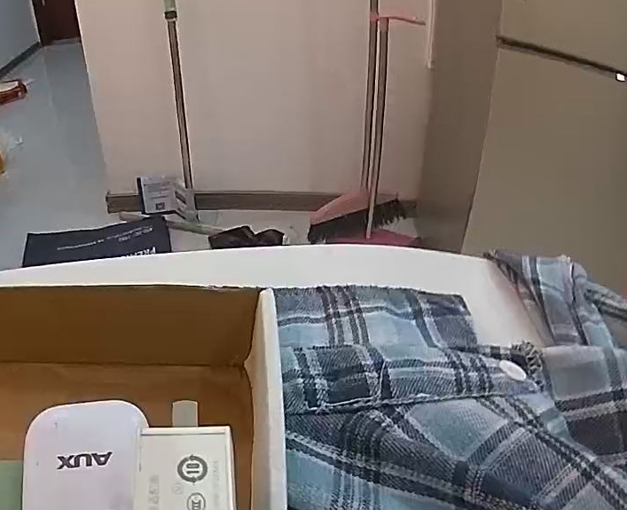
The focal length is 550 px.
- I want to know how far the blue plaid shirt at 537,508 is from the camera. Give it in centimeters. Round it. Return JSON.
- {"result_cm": 14}
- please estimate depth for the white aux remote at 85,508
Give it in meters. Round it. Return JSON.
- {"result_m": 0.13}
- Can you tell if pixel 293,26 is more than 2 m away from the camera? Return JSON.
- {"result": false}
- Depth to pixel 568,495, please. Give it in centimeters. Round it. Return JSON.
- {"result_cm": 15}
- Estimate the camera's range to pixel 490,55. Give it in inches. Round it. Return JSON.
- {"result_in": 39}
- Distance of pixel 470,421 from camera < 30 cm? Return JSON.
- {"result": true}
